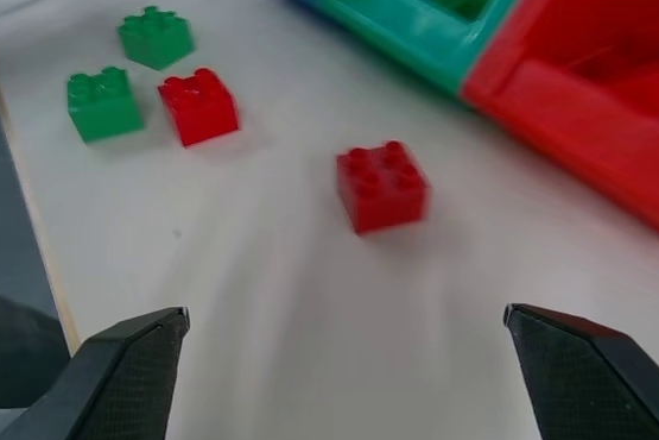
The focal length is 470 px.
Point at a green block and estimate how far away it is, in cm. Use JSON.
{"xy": [156, 38], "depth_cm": 27.9}
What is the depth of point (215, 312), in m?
0.178
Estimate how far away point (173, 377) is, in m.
0.094
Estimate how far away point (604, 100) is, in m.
0.182
